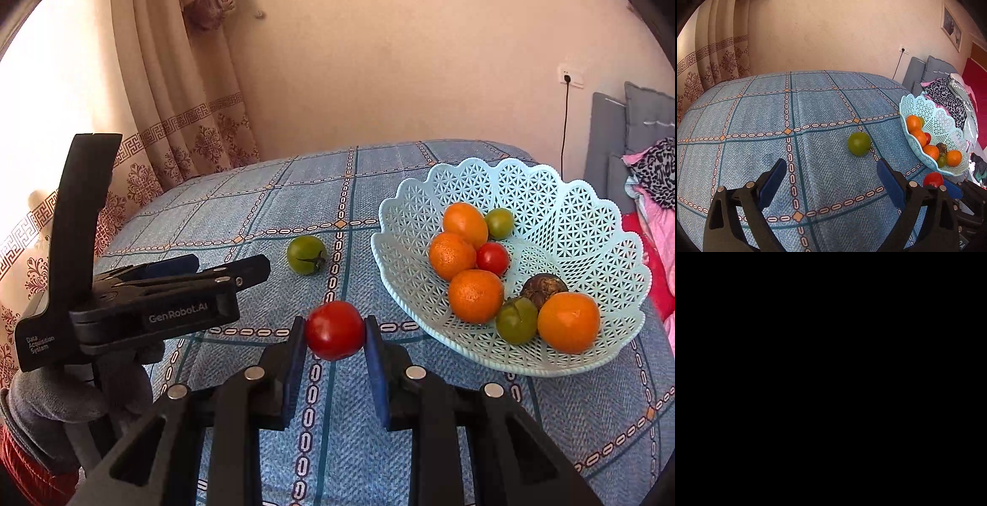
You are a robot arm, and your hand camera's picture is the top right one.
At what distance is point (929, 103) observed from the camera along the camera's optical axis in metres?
0.23

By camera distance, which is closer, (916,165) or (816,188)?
(816,188)

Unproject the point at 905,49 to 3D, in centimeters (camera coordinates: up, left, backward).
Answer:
(89.2, -85.8, -94.6)

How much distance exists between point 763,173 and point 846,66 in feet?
3.73

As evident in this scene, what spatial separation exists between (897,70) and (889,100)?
1220 mm

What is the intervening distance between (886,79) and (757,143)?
0.49 meters

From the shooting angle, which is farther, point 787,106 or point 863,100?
point 863,100

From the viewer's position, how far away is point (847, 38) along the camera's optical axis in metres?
0.82

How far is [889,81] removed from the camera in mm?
414

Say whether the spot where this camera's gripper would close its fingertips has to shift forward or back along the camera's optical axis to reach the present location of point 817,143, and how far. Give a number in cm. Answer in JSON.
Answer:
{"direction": "forward", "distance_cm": 4.7}

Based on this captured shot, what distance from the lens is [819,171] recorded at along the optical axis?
14.7 cm

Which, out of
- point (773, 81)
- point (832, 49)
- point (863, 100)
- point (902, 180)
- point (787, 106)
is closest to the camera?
point (902, 180)

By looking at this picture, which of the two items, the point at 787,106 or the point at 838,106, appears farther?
the point at 838,106

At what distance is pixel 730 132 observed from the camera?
0.15 metres

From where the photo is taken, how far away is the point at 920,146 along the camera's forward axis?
129mm

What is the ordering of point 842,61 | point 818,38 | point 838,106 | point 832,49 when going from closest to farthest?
point 838,106 → point 818,38 → point 832,49 → point 842,61

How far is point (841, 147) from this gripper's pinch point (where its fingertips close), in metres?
0.05

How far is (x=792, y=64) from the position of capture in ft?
2.90

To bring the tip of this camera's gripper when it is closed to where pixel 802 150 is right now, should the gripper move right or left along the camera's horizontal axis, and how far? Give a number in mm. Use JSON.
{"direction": "left", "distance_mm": 40}

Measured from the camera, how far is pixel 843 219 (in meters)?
0.11

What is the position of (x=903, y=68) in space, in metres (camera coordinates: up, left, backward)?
(0.717, -0.887, -1.133)

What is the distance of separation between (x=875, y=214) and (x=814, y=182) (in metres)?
0.09

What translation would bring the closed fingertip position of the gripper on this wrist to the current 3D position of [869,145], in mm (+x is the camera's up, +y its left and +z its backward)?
(8, -54, -29)

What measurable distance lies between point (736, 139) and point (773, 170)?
0.13 m

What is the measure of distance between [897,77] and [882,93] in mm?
1235

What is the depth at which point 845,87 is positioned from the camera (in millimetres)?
325

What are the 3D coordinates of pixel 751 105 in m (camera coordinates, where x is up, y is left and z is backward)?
(0.047, 0.168, -0.210)
